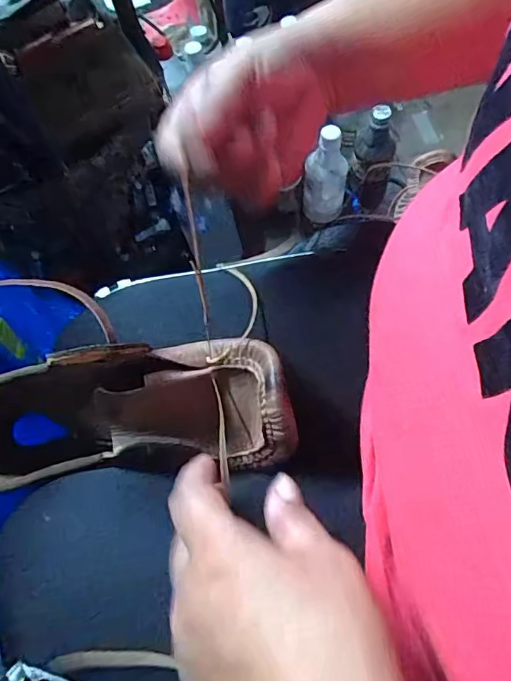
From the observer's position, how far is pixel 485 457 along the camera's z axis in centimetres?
16.4

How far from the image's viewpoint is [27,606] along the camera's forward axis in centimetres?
32.4

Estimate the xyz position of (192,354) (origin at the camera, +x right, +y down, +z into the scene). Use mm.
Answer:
(-37, 7, 305)

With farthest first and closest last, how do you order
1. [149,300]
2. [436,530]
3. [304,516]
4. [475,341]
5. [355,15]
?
[149,300], [355,15], [304,516], [436,530], [475,341]

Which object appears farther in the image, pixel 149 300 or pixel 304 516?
pixel 149 300

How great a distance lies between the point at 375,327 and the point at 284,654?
15.1cm

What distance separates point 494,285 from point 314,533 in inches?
4.92

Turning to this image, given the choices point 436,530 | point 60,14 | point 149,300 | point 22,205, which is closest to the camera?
point 436,530

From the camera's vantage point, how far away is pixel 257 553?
0.651 feet

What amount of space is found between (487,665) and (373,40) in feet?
1.015

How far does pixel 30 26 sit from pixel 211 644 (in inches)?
31.16

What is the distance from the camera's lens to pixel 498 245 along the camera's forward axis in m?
0.159

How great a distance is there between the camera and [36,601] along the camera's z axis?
32.5 centimetres

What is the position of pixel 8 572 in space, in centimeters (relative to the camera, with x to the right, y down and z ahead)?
(-15.2, 14.2, 33.3)

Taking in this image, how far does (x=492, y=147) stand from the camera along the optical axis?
0.547 ft

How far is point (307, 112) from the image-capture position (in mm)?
298

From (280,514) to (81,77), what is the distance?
575 mm

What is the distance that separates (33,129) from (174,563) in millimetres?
467

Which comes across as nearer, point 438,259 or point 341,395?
point 438,259

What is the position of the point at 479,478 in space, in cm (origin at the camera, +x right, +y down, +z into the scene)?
(7.4, 4.5, 16.7)

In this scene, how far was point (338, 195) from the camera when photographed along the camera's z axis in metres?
0.802

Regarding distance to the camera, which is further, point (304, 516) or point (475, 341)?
point (304, 516)

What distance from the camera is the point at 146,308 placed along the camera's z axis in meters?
0.355
